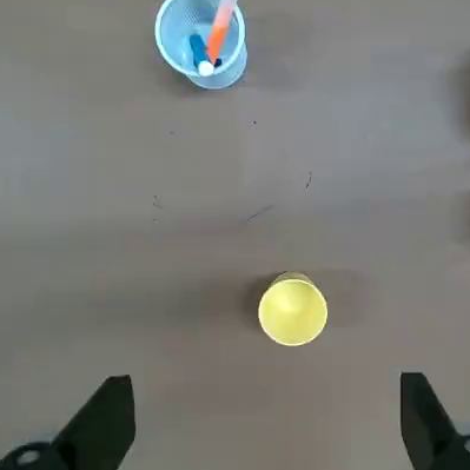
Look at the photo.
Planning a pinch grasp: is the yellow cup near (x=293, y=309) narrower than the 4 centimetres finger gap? no
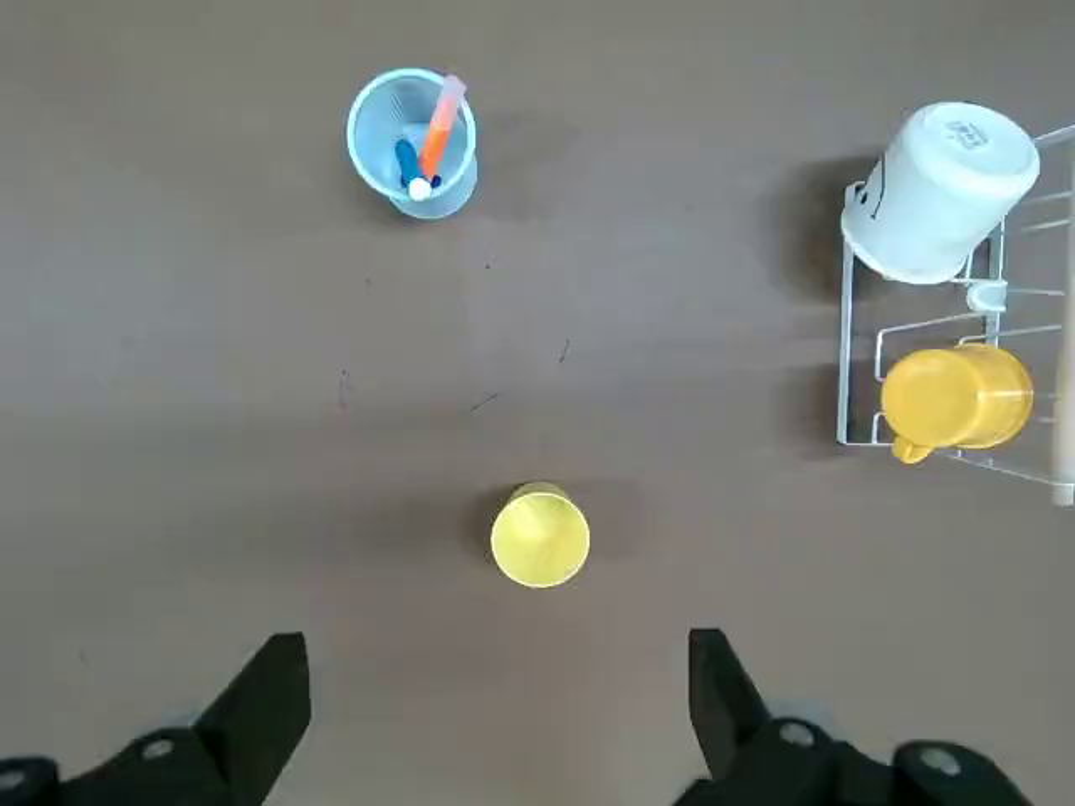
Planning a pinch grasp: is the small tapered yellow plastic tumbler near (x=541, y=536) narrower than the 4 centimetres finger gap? no
